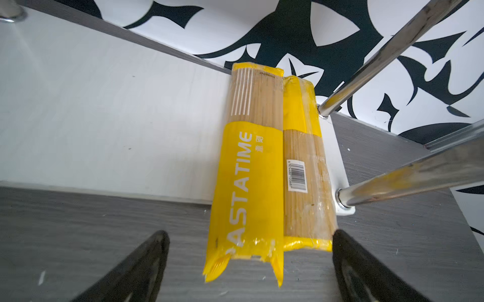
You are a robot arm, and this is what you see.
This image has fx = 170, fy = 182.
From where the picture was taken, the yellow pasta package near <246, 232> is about 157 millimeters away.
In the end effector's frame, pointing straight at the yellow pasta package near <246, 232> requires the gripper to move down.
